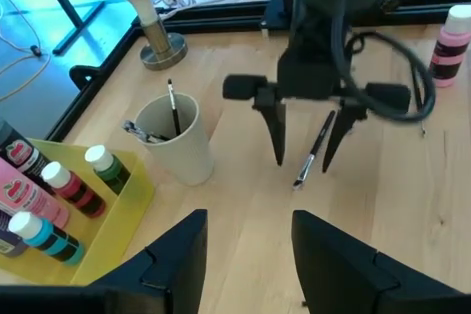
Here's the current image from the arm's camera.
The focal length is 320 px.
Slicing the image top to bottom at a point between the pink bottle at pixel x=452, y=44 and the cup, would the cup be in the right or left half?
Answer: left
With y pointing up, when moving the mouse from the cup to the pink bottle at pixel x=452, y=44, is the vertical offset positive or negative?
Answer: positive
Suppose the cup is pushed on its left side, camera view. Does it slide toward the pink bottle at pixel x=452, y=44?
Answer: yes
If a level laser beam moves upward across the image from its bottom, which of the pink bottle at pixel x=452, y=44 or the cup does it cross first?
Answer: the cup
